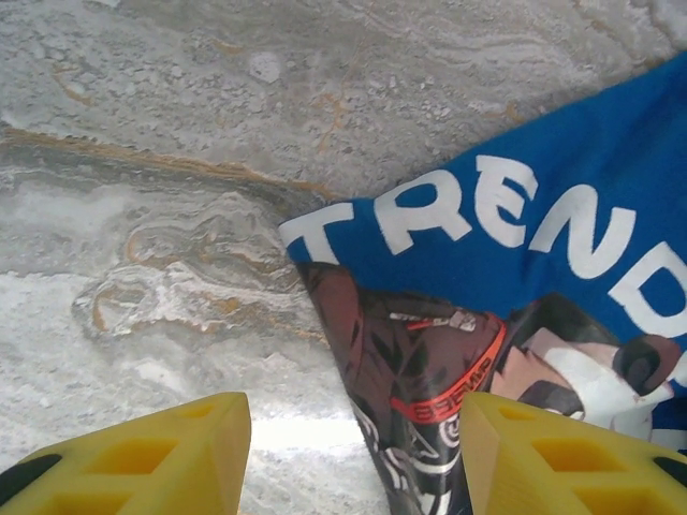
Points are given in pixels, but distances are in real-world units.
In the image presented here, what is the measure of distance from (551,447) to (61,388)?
157 millimetres

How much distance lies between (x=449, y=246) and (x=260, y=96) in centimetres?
8.2

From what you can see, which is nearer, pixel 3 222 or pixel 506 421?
pixel 506 421

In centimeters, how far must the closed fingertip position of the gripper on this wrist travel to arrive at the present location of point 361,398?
4.9

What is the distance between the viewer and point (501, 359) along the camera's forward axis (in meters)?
0.14

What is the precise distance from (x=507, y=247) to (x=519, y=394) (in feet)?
0.17

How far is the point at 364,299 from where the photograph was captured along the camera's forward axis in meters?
0.13

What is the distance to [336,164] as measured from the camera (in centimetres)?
15.0

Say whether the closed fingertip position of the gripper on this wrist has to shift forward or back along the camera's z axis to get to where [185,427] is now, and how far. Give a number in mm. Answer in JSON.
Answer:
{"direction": "back", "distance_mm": 19}

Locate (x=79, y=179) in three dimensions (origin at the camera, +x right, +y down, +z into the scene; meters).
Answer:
(-0.090, -0.026, 0.139)

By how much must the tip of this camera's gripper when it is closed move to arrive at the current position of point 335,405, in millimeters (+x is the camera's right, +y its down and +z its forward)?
(-6, 22, 69)

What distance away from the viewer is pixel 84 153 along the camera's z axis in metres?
0.14

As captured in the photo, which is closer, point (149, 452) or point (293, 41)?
point (149, 452)

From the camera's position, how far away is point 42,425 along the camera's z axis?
0.15 m

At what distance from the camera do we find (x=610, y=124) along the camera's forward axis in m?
0.14

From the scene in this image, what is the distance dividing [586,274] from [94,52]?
0.18 m

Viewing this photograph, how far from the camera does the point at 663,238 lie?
0.444ft

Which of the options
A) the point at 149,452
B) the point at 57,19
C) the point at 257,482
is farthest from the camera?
the point at 257,482

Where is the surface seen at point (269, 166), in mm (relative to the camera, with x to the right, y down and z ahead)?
(-28, -32, 147)

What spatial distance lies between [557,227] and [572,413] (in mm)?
63

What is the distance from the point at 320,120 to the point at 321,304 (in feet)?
0.21

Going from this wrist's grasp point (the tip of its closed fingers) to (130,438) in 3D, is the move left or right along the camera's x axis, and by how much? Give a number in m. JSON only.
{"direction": "left", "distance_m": 0.039}

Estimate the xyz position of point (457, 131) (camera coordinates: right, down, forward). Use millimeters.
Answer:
(40, -47, 155)

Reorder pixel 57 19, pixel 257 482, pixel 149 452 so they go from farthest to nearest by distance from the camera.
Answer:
1. pixel 257 482
2. pixel 57 19
3. pixel 149 452

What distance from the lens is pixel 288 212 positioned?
0.493ft

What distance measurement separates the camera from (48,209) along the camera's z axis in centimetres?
13.9
